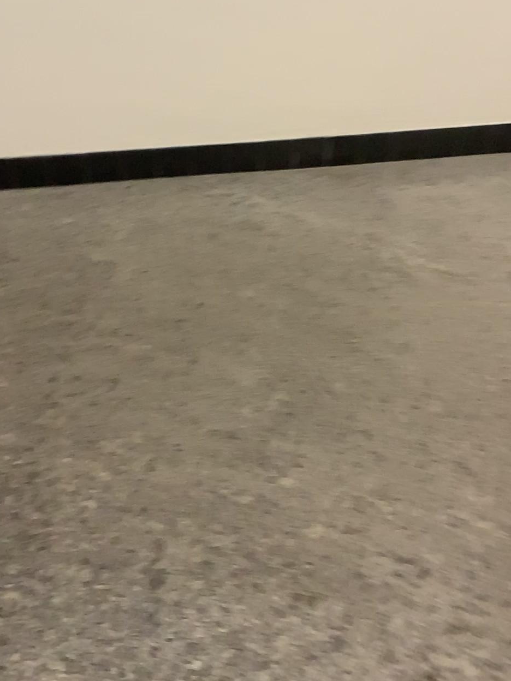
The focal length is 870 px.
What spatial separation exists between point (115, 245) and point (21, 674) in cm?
109

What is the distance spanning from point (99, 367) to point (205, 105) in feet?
2.84

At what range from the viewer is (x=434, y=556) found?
154 cm

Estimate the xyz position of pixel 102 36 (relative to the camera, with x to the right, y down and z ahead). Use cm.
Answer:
(-39, -77, 214)

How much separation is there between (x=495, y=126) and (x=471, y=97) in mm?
136

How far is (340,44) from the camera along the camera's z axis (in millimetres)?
2278

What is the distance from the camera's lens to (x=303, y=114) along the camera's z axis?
2408mm

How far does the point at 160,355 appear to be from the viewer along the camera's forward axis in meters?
1.89

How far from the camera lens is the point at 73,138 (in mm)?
2330

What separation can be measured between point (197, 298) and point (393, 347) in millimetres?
467

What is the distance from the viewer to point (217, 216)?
2.29 meters

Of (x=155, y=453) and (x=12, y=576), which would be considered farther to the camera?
(x=155, y=453)

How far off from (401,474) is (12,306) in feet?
3.13

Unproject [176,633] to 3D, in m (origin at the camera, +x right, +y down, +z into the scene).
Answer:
(-0.13, 0.46, 1.43)

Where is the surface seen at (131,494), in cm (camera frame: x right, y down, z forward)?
(-23, 28, 162)

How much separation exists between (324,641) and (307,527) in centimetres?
21

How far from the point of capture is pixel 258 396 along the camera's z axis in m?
1.81

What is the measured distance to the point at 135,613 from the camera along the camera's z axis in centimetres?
146

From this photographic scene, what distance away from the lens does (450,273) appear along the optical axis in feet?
6.92
